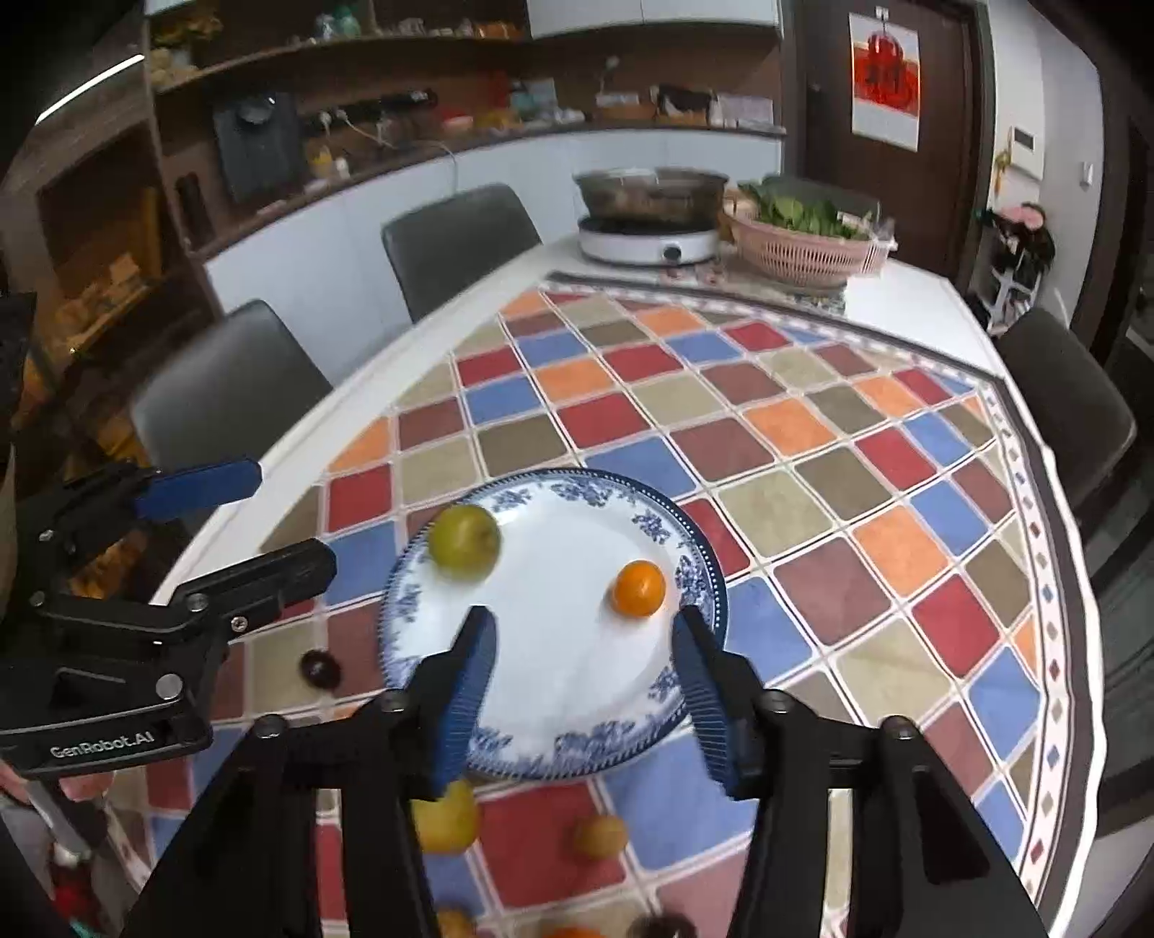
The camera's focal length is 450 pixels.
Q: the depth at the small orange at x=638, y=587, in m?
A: Approximately 0.248 meters.
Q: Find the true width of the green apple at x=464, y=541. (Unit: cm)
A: Approximately 4.7 centimeters.
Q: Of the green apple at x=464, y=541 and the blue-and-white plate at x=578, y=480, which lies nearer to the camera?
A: The green apple.
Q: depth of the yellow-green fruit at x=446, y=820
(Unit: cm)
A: Approximately 15.6 centimeters.
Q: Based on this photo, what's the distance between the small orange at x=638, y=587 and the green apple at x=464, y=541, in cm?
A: Approximately 10.7 centimeters.
